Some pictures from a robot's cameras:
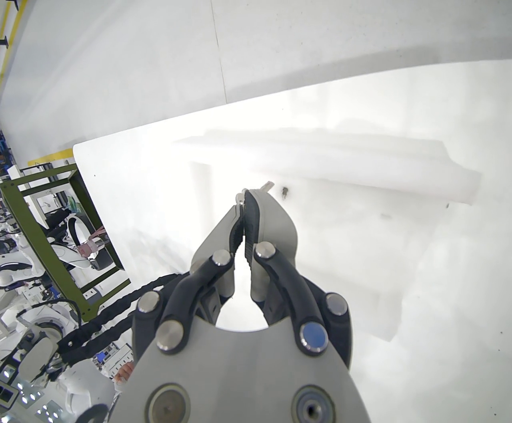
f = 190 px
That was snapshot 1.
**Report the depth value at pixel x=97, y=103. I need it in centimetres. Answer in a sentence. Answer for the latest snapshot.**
The z-distance from the camera to pixel x=97, y=103 is 137.7 centimeters.

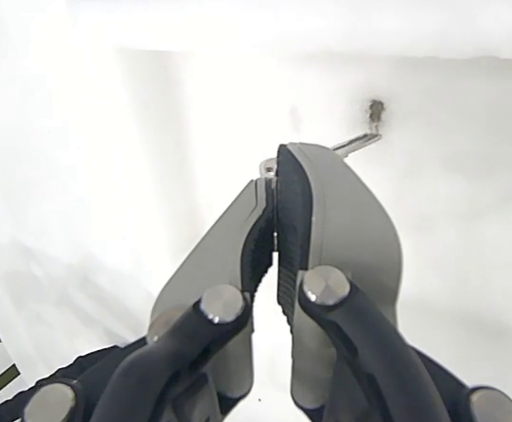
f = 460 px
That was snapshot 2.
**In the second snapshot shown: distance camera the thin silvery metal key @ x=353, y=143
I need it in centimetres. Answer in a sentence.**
The thin silvery metal key @ x=353, y=143 has a depth from the camera of 17.0 centimeters.

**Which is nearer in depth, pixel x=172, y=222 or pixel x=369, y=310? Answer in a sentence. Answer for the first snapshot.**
Depth-wise, of pixel x=172, y=222 and pixel x=369, y=310, the nearer is pixel x=369, y=310.

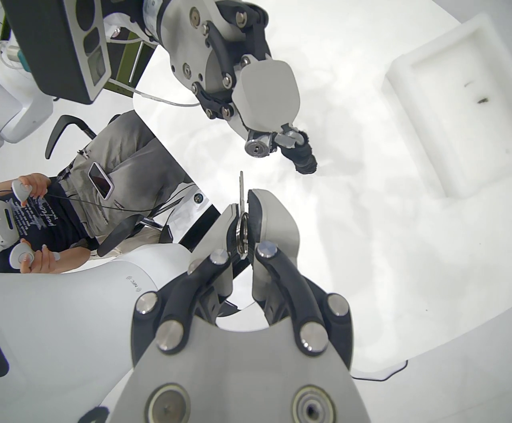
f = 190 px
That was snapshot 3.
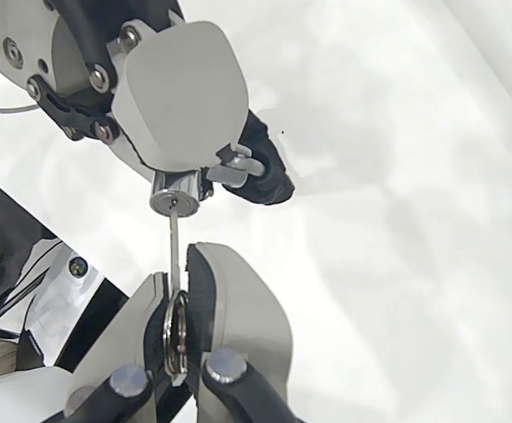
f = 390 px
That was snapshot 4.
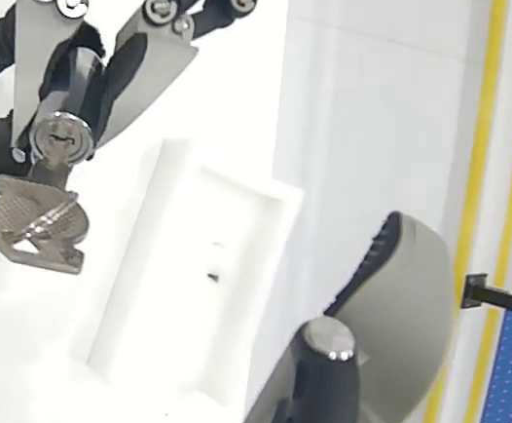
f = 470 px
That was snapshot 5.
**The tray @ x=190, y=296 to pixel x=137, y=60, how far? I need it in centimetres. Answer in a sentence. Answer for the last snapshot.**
A straight line from the tray @ x=190, y=296 to pixel x=137, y=60 would be 39.8 centimeters long.

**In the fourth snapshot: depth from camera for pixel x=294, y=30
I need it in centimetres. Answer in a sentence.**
The distance between the lens and pixel x=294, y=30 is 41.0 centimeters.

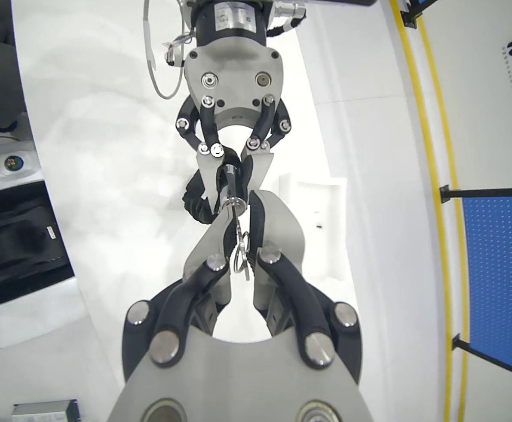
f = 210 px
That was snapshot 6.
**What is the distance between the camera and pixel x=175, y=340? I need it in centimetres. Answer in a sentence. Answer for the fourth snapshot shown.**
From the lens, pixel x=175, y=340 is about 10.5 centimeters away.

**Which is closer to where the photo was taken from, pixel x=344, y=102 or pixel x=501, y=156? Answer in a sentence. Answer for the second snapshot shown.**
Of pixel x=344, y=102 and pixel x=501, y=156, the one in front from the camera's view is pixel x=501, y=156.

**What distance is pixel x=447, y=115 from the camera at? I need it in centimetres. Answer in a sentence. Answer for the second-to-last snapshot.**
The distance from the camera to pixel x=447, y=115 is 189.5 centimeters.

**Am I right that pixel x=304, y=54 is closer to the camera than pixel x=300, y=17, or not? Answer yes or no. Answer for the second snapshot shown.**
No

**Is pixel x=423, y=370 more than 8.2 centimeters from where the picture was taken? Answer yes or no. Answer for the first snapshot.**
Yes

